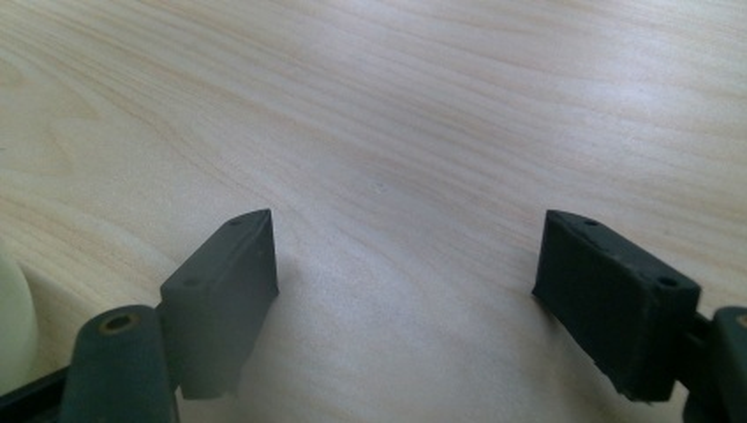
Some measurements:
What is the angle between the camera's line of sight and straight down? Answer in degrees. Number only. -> 30
